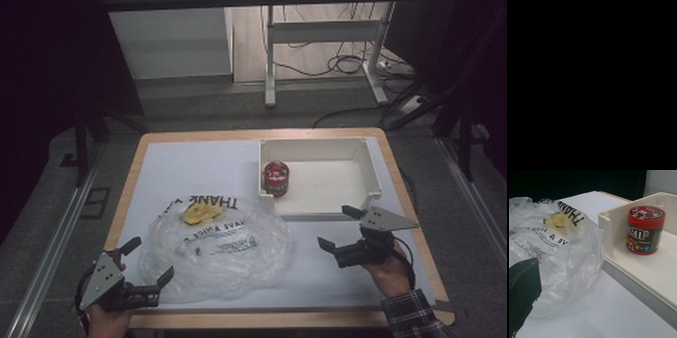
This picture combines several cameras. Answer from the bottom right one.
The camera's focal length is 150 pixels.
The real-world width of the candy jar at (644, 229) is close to two inches.
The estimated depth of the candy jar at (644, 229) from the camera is ten inches.
